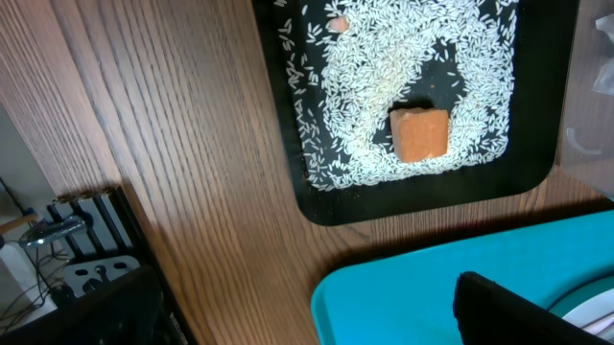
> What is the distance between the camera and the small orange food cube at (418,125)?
Approx. 8.7 in
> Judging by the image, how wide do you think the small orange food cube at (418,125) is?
Approx. 1.5 in
